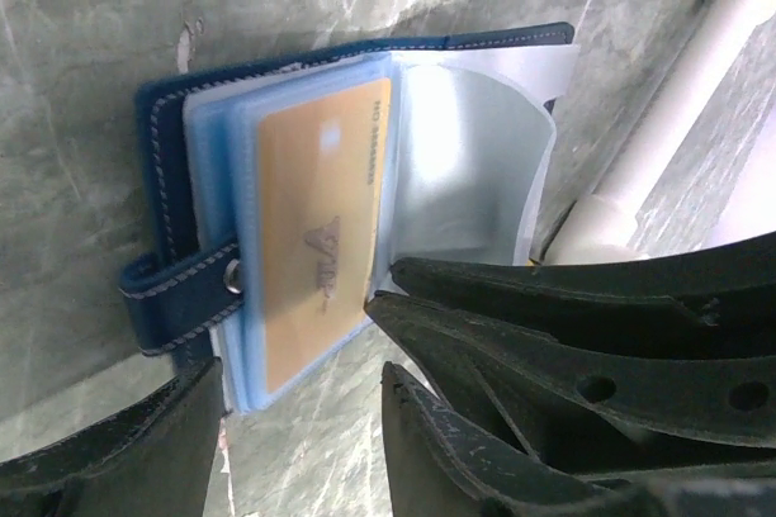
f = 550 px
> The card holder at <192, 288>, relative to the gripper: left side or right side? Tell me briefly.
Hmm, left.
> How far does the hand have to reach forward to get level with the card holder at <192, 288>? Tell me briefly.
0.6 centimeters in the pointing direction.
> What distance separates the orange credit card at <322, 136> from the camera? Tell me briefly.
14.2 centimeters or so.
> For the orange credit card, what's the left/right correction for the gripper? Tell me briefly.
Roughly 0.6 centimeters to the right.
